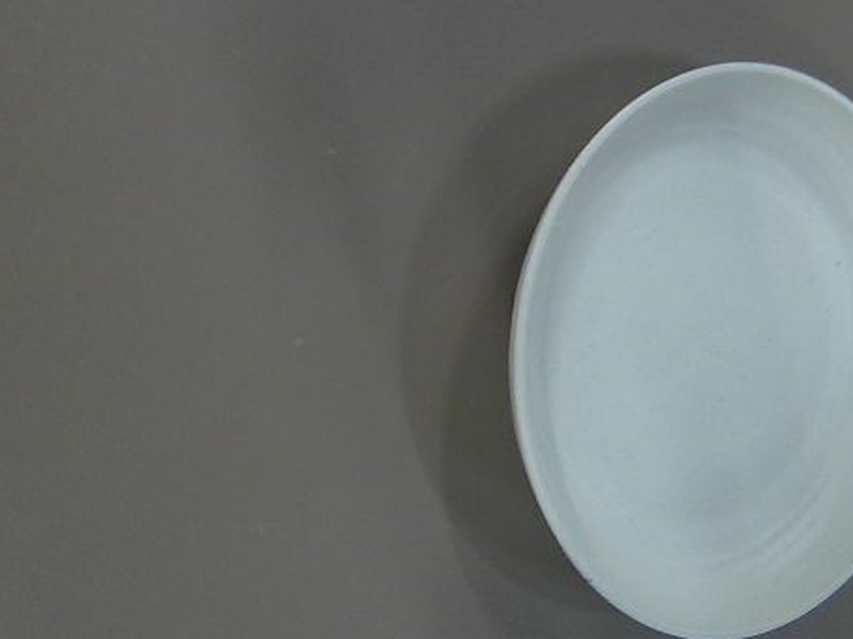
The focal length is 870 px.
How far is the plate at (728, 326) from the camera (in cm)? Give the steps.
Physical size ≈ 20.4 cm
Opposite edges: (727, 64), (727, 638)
Size in pixels = 638 - 64 = 574 px
Distance from the camera = focal length · physical size / size in pixels = 870 · 20.4 / 574 = 30.9 cm
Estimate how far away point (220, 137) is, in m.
0.238
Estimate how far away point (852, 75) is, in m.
0.357
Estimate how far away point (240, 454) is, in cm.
24.6
